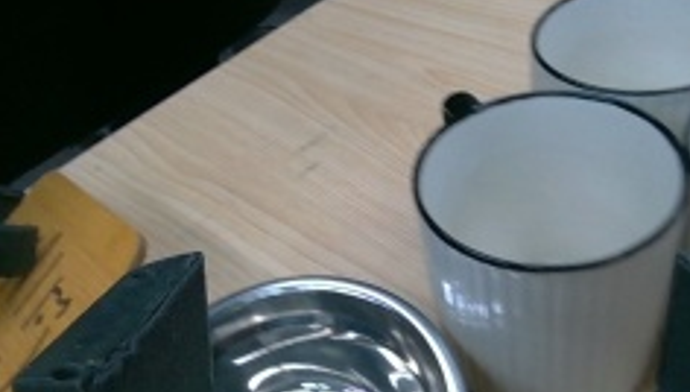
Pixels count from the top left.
[request] For this image, determine the depth of point (454, 171). I need it in centimeters. Just the number.
[reply] 23.6
[request] Depth estimate for point (688, 74), please. I need it in centimeters. Just the number.
[reply] 25.1
[request] how far point (539, 206) from point (688, 74)
I need it in centimeters. Just the number.
[reply] 8.0
[request] Would you say point (13, 92) lies more than 300 centimetres from where the camera is?
[reply] No.
[request] Is it point (7, 21) or point (454, 13) that's farther from the camera?
[reply] point (7, 21)
[request] Given point (539, 206) and point (384, 200), return the one closer to the camera.
[reply] point (539, 206)
[request] What's the spatial distance between point (454, 171) and point (384, 200)? I need it in centimeters. Just the number.
[reply] 12.1
